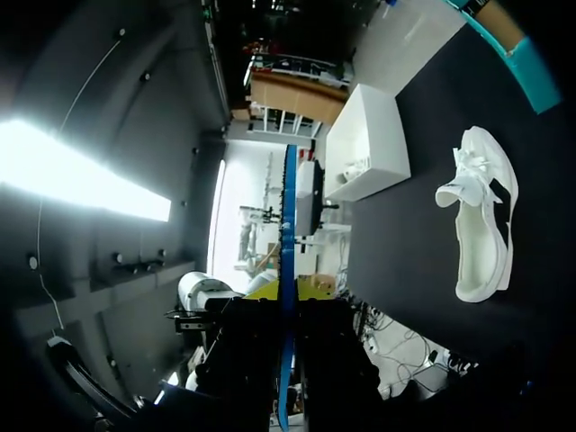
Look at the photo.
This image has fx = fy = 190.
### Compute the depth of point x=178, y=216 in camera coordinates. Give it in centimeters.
~406.2 centimeters

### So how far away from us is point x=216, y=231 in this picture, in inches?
~178.5 inches

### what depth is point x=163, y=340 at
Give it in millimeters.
~2896 millimeters

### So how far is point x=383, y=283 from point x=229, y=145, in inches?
~204.9 inches

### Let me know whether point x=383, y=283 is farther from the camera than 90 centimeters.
no

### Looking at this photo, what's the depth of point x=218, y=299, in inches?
~8.6 inches

